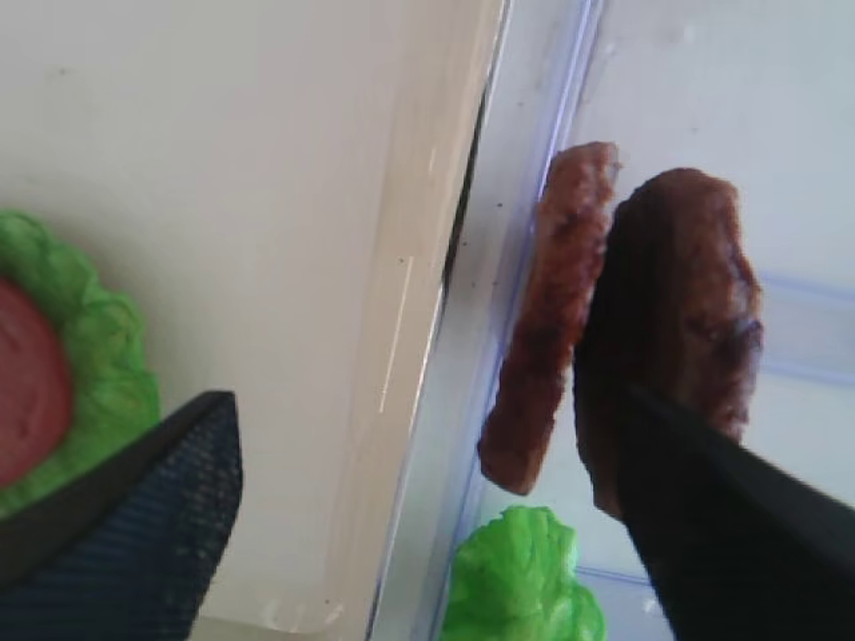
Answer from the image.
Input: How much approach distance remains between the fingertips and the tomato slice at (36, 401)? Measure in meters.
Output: Around 0.07 m to go.
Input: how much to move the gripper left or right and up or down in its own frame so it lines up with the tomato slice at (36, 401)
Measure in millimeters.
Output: You'd move 121 mm left and 36 mm down.
